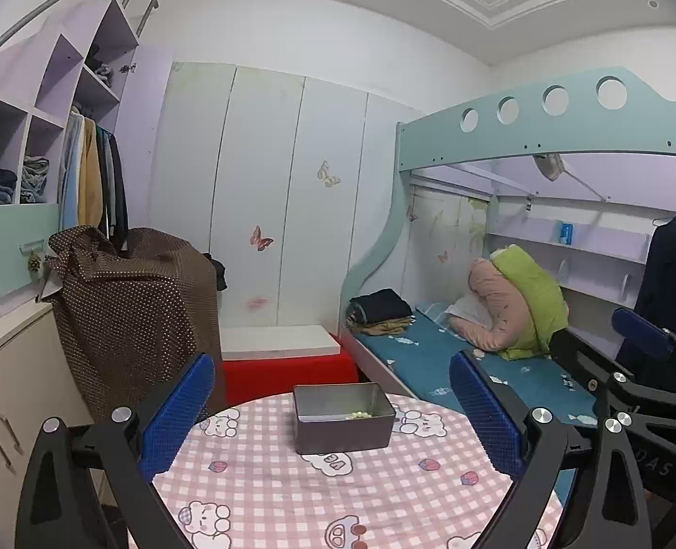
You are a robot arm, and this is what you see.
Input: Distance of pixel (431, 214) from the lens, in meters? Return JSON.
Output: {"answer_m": 1.896}
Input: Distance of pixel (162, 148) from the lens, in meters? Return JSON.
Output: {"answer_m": 1.252}
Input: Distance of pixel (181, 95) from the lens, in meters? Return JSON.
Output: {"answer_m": 1.212}
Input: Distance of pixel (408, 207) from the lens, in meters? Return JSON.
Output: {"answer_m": 1.825}
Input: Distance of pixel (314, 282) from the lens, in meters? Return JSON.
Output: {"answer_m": 1.719}
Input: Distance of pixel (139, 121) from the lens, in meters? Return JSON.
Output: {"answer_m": 1.104}
